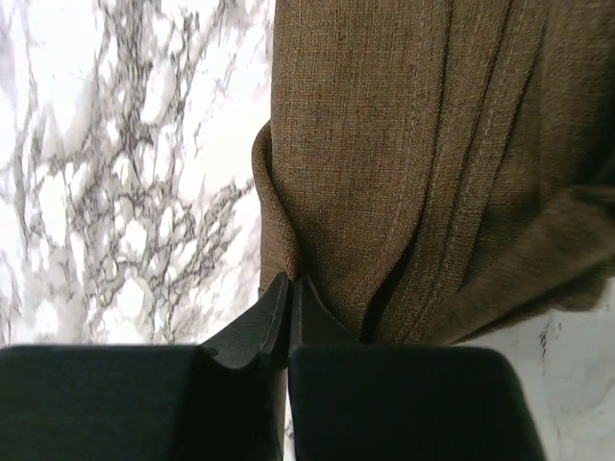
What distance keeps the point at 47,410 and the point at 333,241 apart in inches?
4.97

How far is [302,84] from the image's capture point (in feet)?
0.47

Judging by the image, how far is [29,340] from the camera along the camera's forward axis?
345 millimetres

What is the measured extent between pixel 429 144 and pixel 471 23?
0.129ft

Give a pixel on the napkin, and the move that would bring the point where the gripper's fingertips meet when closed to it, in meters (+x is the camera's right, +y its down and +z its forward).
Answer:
[413,145], offset (0.044, -0.051, -0.014)

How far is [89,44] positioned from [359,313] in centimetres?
23.8

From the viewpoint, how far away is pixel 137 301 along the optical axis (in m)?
0.25

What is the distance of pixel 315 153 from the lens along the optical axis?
0.15 m

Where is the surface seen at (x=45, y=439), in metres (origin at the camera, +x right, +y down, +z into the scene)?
(-0.020, 0.016, 0.028)

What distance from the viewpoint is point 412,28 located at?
128mm

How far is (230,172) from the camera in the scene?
0.20 meters

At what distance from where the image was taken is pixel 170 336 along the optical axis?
24.0 cm

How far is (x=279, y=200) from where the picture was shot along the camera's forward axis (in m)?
0.16

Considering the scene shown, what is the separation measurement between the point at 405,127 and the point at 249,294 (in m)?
0.12

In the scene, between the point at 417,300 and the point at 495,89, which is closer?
the point at 495,89

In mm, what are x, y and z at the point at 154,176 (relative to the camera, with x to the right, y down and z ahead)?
(-94, -35, 225)

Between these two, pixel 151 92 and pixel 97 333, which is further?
pixel 97 333

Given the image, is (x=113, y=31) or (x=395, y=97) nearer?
(x=395, y=97)
